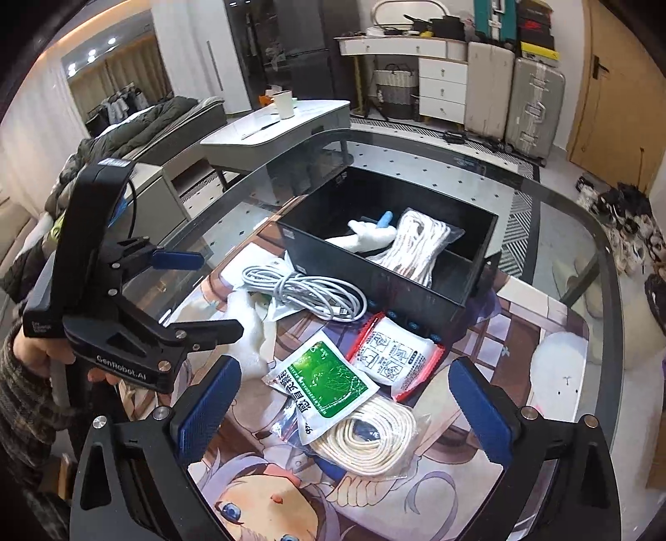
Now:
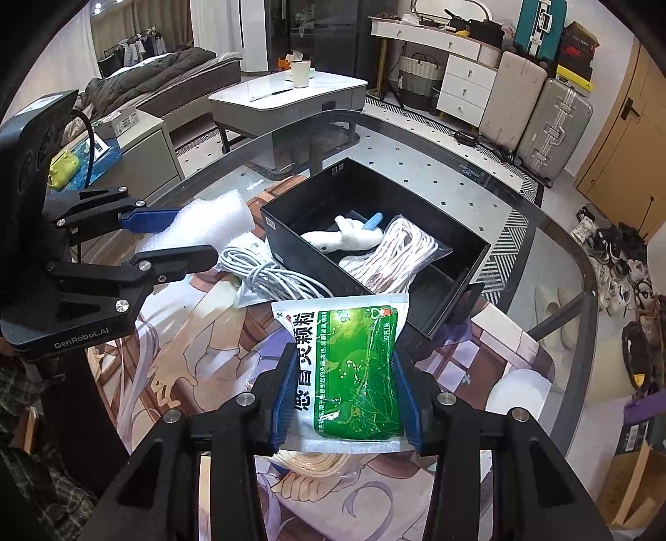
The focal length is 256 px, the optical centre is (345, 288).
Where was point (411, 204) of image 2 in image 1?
[417, 195]
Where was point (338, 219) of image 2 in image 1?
[351, 223]
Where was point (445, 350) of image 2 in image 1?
[479, 327]
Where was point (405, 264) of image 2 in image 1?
[423, 251]
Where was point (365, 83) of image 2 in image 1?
[348, 103]
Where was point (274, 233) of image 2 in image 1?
[293, 244]
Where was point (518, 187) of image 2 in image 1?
[515, 170]
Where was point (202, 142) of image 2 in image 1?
[202, 187]
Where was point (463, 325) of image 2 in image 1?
[491, 300]
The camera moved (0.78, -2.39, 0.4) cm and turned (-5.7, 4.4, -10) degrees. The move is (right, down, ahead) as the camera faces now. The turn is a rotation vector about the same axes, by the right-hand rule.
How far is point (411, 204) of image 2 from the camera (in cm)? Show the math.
In image 1: (417, 195)
Lens distortion: too large to triangulate
Depth ≈ 23.6 cm
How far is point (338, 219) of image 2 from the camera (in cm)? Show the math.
In image 1: (351, 223)
Lens distortion: small
Without the rotation = (351, 223) rotated by (5.7, -4.4, 10) degrees = (345, 196)
Disparity in y = 196 − 219 = -23 px
Pixels from centre = 196 − 288 = -92 px
Depth = (focal length × move down − pixels from centre × move ahead) / disparity = (256 × (-2.39) − (-92) × 0.4) / (-23) = (-611.84 − (-36.8)) / (-23) = -575.04 / (-23) = 25.0 cm
